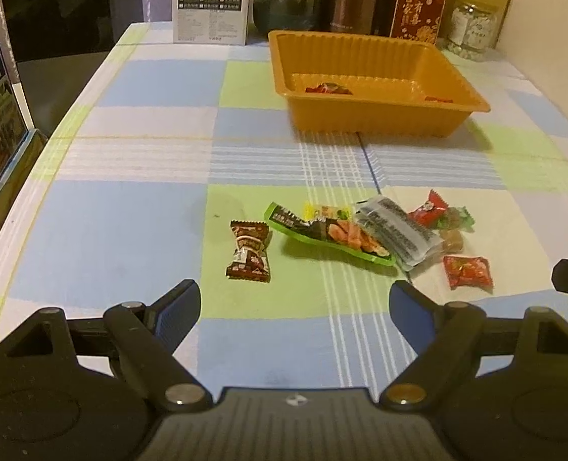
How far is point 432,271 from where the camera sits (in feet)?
1.048

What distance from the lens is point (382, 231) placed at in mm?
328

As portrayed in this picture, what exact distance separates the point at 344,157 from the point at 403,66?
9.83 inches

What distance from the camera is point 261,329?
27.4 centimetres

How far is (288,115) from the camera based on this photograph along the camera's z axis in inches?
18.25

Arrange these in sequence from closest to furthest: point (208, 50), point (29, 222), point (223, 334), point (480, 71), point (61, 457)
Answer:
point (61, 457) → point (223, 334) → point (29, 222) → point (208, 50) → point (480, 71)

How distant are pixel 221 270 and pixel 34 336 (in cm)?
22.8

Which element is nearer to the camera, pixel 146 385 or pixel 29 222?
pixel 146 385

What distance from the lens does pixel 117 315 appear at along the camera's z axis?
3.64 inches

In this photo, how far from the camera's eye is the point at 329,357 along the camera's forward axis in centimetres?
26.3

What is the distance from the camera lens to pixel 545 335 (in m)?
0.078

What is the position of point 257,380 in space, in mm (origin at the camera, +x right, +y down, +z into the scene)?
(-19, 105, 248)

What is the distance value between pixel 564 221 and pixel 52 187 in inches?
23.22

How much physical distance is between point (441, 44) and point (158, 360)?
850 millimetres

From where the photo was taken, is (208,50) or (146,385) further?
(208,50)

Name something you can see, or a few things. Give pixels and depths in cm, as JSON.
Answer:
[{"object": "red box", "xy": [422, 5], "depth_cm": 59.0}, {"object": "long green packet", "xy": [330, 234], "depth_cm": 29.9}, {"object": "grey packet", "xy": [399, 232], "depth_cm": 31.9}, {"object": "red packet", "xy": [467, 271], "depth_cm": 30.5}, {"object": "brown candy", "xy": [249, 250], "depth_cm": 30.4}, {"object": "orange tray", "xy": [376, 117], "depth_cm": 42.3}]

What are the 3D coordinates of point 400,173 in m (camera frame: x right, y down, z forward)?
(0.130, -0.063, 0.407)

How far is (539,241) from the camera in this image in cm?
34.9
